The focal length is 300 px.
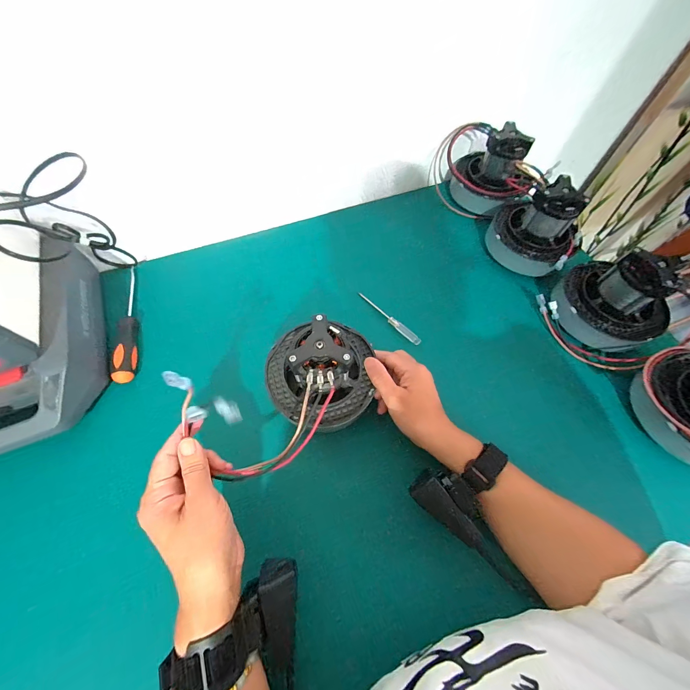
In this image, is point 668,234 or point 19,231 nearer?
point 19,231

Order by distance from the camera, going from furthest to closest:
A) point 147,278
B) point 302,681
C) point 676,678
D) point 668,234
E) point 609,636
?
point 668,234 → point 147,278 → point 302,681 → point 609,636 → point 676,678

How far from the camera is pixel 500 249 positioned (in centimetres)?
46.2

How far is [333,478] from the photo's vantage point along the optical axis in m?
0.339

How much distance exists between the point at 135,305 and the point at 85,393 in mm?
141

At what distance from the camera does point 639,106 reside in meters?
0.622

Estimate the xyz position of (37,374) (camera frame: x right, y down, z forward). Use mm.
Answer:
(-311, 29, 306)

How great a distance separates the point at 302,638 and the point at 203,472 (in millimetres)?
178

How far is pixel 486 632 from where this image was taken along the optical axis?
0.208 metres

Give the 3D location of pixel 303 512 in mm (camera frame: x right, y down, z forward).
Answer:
(-44, 180, 324)

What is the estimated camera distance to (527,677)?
0.579 ft

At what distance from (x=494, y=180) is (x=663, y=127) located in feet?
1.532

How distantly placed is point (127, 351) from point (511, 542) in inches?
18.60

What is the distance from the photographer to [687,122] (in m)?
0.622

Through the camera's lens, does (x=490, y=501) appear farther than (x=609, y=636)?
Yes

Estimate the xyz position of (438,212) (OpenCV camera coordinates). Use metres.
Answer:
(0.164, -0.233, 0.532)

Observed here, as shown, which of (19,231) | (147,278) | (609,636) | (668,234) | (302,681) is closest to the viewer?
(609,636)

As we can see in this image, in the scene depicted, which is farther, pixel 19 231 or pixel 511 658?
pixel 19 231

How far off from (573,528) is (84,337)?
0.537 metres

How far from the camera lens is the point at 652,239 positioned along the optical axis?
3.108 ft

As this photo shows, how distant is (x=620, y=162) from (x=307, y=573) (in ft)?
3.264

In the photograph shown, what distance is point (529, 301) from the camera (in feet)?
1.460

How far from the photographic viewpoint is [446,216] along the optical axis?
1.732 feet
